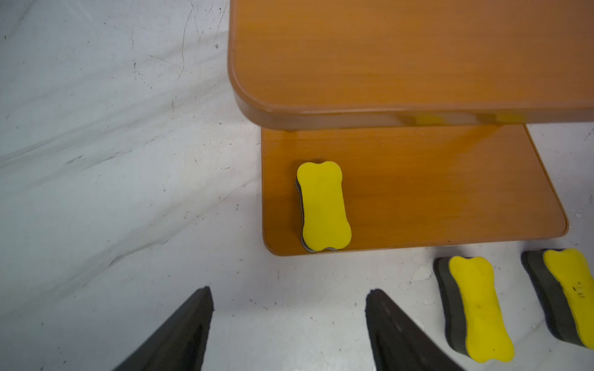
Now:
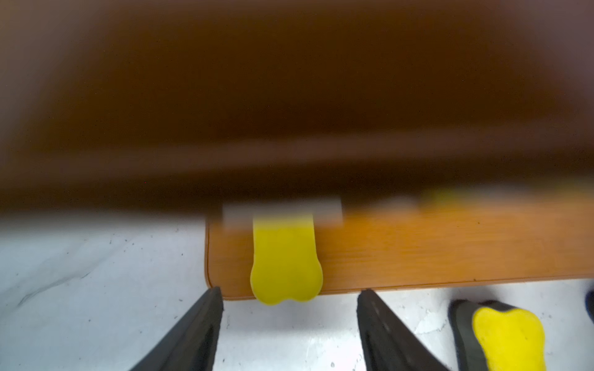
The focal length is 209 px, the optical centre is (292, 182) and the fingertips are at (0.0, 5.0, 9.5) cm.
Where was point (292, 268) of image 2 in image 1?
[330, 228]
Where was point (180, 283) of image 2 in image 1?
[240, 247]
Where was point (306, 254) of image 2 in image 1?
[339, 218]
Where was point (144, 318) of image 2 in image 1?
[213, 273]
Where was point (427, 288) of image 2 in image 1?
[417, 247]
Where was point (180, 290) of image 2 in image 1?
[240, 252]
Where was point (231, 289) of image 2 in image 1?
[282, 248]
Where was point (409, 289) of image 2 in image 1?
[406, 248]
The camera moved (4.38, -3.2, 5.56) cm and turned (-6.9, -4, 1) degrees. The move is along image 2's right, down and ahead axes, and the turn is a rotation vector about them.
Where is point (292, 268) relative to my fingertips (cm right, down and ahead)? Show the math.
Same point in image 1: (330, 228)
Lens distortion: small
Corrected for the turn = (330, 228) rotated by (6.9, 4, -1) degrees = (345, 202)
Disparity in y = 202 - 268 = -66 px
Pixels from centre = 202 - 182 = 20 px
Depth = (focal length × move down - pixels from centre × move ahead) / disparity = (209 × (-3.2) - 20 × 5.56) / (-66) = (-668.8 - 111.2) / (-66) = -780 / (-66) = 11.8 cm
Right of the camera ≈ 0.0 cm
Down from the camera ≈ 4.5 cm
From the fingertips = (right, down, depth) - fingertips = (0.0, 4.5, 11.8) - (0.0, 5.0, 9.5) = (0.0, -0.5, 2.3) cm
Between the fingers? no
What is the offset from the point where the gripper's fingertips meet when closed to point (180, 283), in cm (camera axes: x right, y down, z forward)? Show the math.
Same point in image 1: (240, 247)
Lens distortion: small
Corrected for the turn = (240, 247) rotated by (6.9, 4, -1) degrees = (257, 220)
Disparity in x = 257 - 180 = 77 px
Pixels from centre = 257 - 292 = -35 px
Depth = (focal length × move right - pixels from centre × move ahead) / disparity = (209 × 4.38 - (-35) × 5.56) / 77 = (915.42 - (-194.6)) / 77 = 1110.02 / 77 = 14.4 cm
Right of the camera ≈ -7.7 cm
Down from the camera ≈ 6.5 cm
From the fingertips = (right, down, depth) - fingertips = (-7.7, 6.5, 14.4) - (0.0, 5.0, 9.5) = (-7.7, 1.5, 4.9) cm
Between the fingers? no
